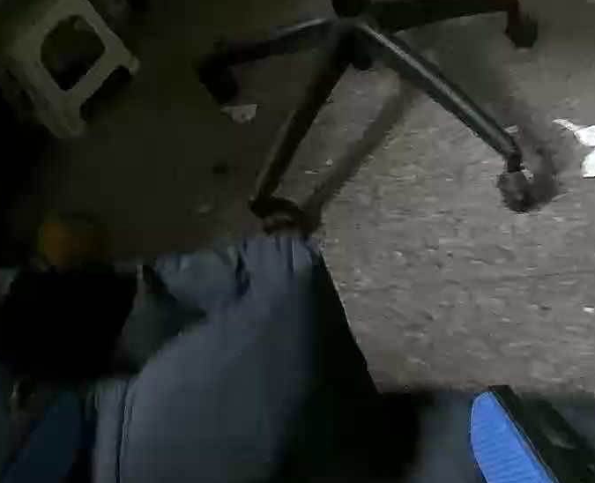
**Question:** What's the distance from my viewpoint to the spot at (215,19)?
A: 0.825 m B: 1.240 m
**Answer:** B

**Question:** When you look at this picture and think about how far things are from the camera, which would you say is nearer, the spot at (390,144) or the spot at (573,451)?
A: the spot at (573,451) B: the spot at (390,144)
**Answer:** A

**Question:** depth of the spot at (395,41)
A: 0.086 m B: 0.370 m C: 0.178 m D: 0.769 m
**Answer:** D

**Question:** Which is closest to the camera between the spot at (160,164) and the spot at (552,159)?
A: the spot at (552,159) B: the spot at (160,164)
**Answer:** A

**Question:** Could you estimate how far the spot at (122,189) is from the camera?
A: 1.015 m B: 1.499 m
**Answer:** A

